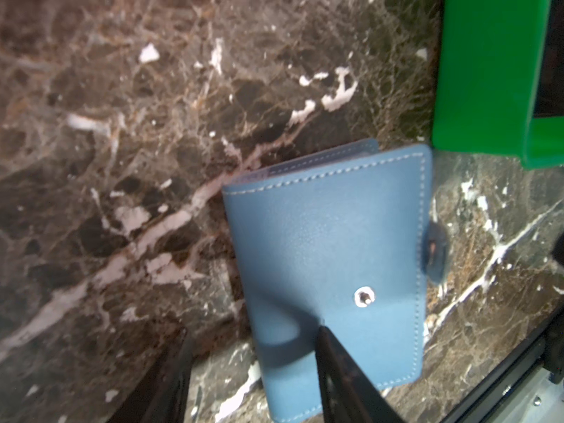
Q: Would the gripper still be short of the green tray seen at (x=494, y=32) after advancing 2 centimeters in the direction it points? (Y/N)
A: Y
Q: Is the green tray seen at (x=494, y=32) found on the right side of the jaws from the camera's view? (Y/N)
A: Y
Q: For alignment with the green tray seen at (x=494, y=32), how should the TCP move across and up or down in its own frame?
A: right by 10.6 centimeters; up by 10.4 centimeters
